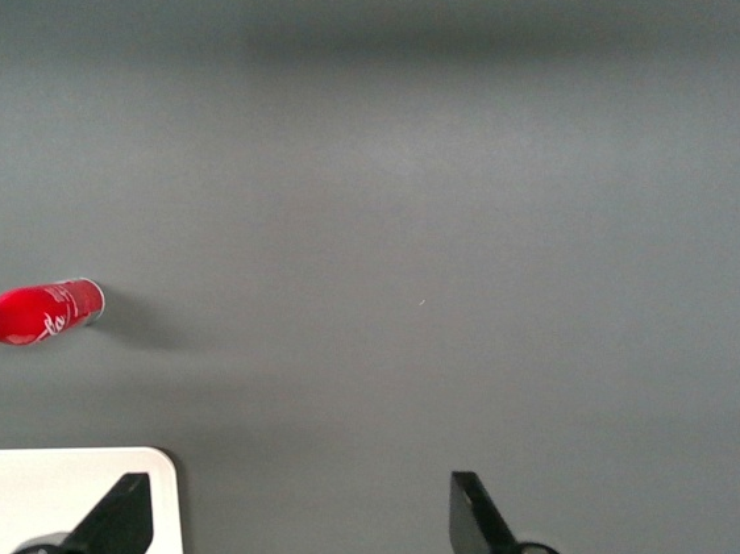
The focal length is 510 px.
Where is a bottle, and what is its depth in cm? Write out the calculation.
Location: (25, 313)
Opposite edges: (17, 289), (28, 343)
Apparent size = sqrt((28 - 17)**2 + (343 - 289)**2) = 55 px
Actual size ~ 5.0 cm
Depth = focal length * actual size / apparent size = 510 * 5.0 / 55 = 46.4 cm
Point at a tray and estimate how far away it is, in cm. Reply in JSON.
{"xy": [33, 530], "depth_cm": 59.4}
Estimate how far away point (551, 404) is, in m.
0.572
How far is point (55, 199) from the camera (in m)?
0.542
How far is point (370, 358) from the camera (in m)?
0.566
